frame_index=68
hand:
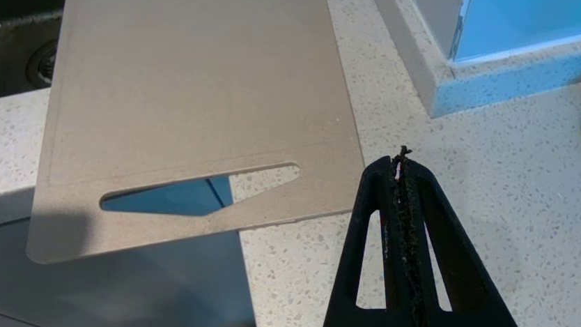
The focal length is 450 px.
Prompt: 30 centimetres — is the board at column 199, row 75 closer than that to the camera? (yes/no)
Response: no

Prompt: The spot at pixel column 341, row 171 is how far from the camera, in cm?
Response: 36.4

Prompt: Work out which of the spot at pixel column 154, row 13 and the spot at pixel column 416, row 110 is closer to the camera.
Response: spot at pixel column 416, row 110

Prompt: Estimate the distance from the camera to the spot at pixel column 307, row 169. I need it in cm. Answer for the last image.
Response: 36.9

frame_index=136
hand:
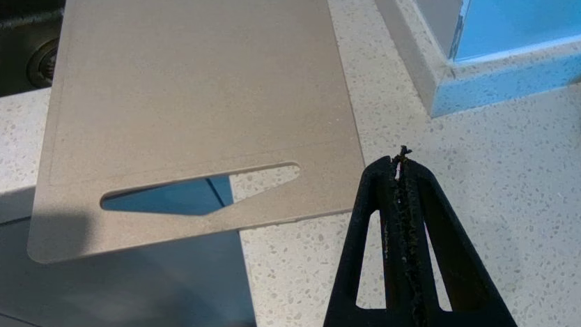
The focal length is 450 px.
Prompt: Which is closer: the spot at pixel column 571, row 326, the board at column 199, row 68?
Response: spot at pixel column 571, row 326

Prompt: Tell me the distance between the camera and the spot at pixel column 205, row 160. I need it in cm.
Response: 38.5

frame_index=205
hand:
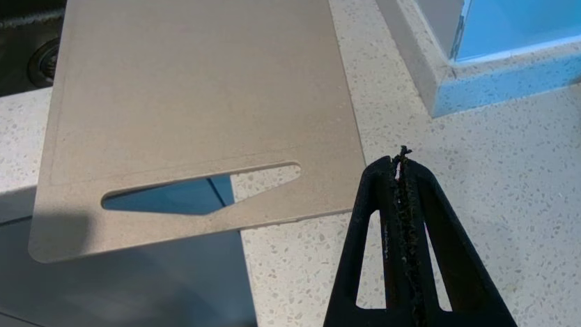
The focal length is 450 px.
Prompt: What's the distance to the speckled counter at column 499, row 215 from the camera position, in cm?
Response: 33.1

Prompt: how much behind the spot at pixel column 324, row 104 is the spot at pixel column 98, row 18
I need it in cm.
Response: 7.9

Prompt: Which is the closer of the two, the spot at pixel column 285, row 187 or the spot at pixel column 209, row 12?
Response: spot at pixel column 285, row 187

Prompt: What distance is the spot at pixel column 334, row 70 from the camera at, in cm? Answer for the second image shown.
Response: 41.4

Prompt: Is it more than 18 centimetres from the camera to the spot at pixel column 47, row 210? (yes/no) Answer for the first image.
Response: yes

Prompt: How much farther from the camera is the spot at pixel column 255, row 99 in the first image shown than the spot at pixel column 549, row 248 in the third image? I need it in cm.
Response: 9.6

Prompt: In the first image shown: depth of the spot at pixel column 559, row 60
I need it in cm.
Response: 34.4

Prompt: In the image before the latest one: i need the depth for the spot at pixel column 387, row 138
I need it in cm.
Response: 37.6

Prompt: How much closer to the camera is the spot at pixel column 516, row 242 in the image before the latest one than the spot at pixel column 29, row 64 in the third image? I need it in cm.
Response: 46.1

